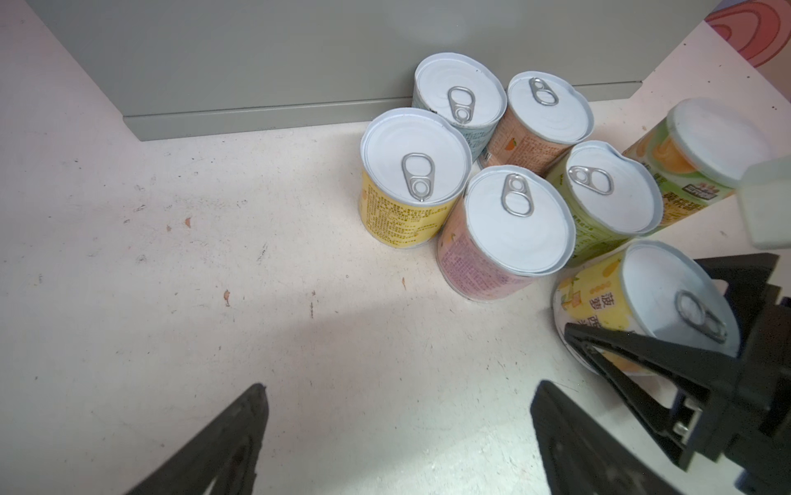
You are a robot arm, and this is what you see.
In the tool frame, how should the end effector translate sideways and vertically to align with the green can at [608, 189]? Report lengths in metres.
right by 0.15 metres, up by 0.03 metres
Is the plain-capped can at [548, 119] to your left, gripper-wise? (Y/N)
N
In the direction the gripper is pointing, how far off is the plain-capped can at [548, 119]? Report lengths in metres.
0.17 metres
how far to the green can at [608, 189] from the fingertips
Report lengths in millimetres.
204 millimetres
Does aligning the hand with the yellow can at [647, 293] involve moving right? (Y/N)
Y
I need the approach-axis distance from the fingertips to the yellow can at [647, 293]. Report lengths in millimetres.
75 millimetres
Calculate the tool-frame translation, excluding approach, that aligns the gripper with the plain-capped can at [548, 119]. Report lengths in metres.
right by 0.12 metres, up by 0.07 metres
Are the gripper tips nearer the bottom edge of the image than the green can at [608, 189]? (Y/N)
Y
